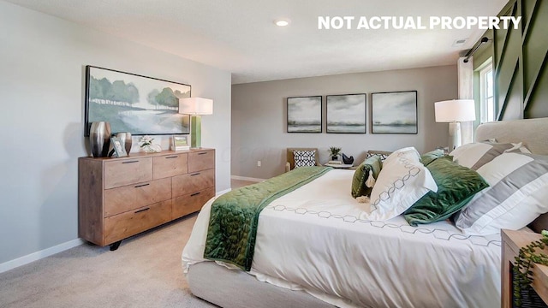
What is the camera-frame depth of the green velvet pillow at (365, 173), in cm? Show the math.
Opposite edges: (375, 155), (355, 197)
Actual span across the view ≈ 34.9 cm
Apparent span = √((375 − 355)² + (197 − 155)²) = 47 px
Focal length ≈ 270 px
Distance from the camera = focal length × actual span / apparent span = 270 × 34.9 / 47 = 200.5 cm
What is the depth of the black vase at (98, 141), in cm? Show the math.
Opposite edges: (99, 121), (99, 157)
Actual span across the view ≈ 38.0 cm
Apparent span = 157 − 121 = 36 px
Distance from the camera = focal length × actual span / apparent span = 270 × 38.0 / 36 = 285.0 cm
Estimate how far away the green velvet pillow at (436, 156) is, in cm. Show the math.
Opposite edges: (421, 162), (450, 156)
Actual span across the view ≈ 27.4 cm
Apparent span = √((450 − 421)² + (162 − 156)²) = 30 px
Distance from the camera = focal length × actual span / apparent span = 270 × 27.4 / 30 = 246.6 cm
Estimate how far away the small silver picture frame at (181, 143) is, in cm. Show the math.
Opposite edges: (171, 145), (189, 145)
Actual span across the view ≈ 26.8 cm
Apparent span = 189 − 171 = 18 px
Distance from the camera = focal length × actual span / apparent span = 270 × 26.8 / 18 = 402.0 cm
